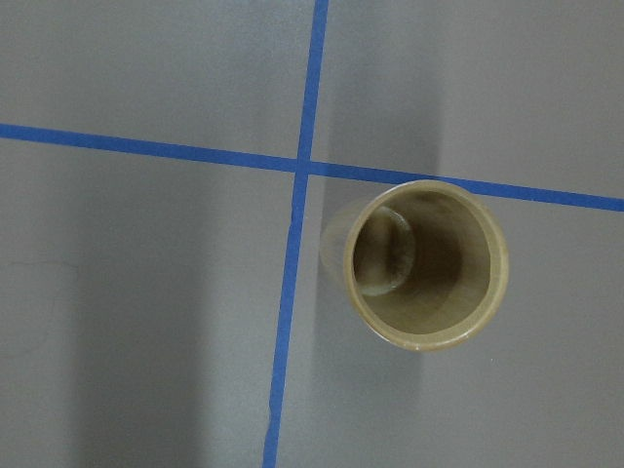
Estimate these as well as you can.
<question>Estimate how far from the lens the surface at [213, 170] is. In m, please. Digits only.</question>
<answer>0.331</answer>
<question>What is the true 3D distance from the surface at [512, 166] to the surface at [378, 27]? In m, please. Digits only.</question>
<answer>0.147</answer>
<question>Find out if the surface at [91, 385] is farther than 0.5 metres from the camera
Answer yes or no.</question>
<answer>no</answer>
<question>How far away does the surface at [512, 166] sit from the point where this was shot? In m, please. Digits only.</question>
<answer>0.349</answer>
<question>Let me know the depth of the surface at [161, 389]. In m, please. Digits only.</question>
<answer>0.333</answer>
